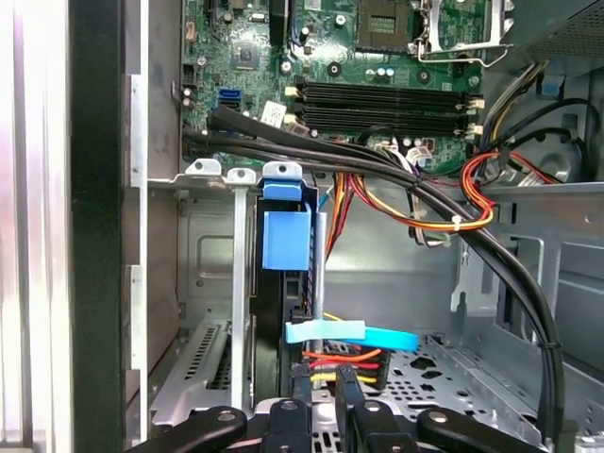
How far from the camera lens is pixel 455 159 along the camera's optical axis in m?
0.32

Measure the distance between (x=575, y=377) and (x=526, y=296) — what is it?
0.05 meters

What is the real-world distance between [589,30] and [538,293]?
0.597ft

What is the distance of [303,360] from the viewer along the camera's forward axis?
0.18 meters

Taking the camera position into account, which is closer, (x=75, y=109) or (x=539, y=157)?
(x=75, y=109)

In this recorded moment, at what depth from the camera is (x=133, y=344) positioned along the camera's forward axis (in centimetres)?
15.6

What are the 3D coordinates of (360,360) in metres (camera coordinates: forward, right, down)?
(0.181, 0.028, 0.063)

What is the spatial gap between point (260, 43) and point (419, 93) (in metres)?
0.14

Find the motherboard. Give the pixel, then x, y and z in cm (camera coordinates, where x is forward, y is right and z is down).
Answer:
[359,56], at (30.4, 4.6, -14.3)

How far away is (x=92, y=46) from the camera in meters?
0.14

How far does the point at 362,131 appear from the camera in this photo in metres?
0.30

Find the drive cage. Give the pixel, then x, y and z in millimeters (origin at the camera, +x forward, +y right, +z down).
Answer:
(204, 283), at (321, -84, 45)

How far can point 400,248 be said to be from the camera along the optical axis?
33.9 cm

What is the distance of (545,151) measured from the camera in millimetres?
334

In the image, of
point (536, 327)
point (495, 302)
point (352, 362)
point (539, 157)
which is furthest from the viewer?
point (539, 157)

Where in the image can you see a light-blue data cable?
(359,333)

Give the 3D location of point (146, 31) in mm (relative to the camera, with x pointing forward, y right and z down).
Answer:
(148, -62, -80)

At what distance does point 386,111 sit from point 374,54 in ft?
0.16

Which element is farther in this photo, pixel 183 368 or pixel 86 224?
pixel 183 368

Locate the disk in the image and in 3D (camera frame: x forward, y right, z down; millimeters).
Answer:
(283, 316), at (176, -9, 40)

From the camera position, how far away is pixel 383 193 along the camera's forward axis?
33.1 cm
